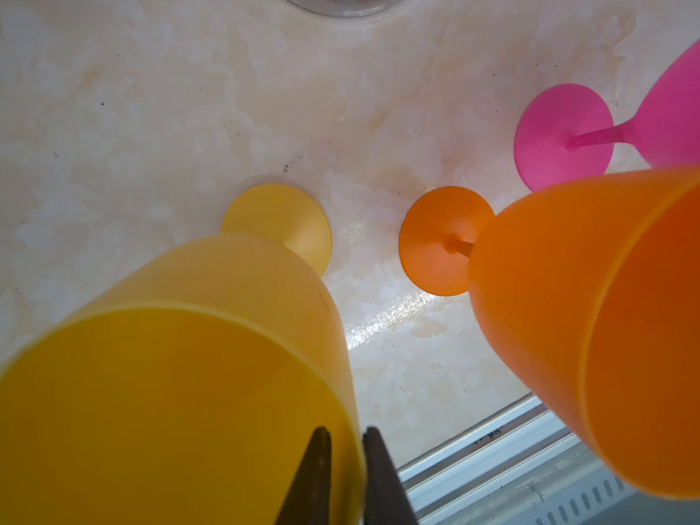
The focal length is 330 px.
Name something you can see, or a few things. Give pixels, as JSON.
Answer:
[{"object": "yellow wine glass", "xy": [169, 397]}]

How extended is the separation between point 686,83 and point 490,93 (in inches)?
4.33

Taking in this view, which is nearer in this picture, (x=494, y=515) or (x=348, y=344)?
(x=348, y=344)

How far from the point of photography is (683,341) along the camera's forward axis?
11.8 cm

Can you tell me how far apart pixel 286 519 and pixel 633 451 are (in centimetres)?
10.0

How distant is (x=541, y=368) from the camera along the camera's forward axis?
93 mm

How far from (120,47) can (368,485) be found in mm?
258

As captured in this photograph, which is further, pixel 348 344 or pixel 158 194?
pixel 348 344

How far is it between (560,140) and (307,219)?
0.188 m

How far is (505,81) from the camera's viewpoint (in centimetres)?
22.9

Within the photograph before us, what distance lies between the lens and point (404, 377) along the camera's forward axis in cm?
26.0

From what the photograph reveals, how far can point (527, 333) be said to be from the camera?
9.8 cm

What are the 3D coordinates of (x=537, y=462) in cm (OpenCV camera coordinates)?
(15.8, 15.9, 28.6)

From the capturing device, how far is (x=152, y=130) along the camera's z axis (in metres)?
0.211

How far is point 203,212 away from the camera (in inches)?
8.80

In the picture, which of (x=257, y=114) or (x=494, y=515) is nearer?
(x=257, y=114)

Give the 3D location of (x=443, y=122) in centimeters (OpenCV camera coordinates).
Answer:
(6.4, -9.1, 22.9)

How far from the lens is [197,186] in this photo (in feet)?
0.722
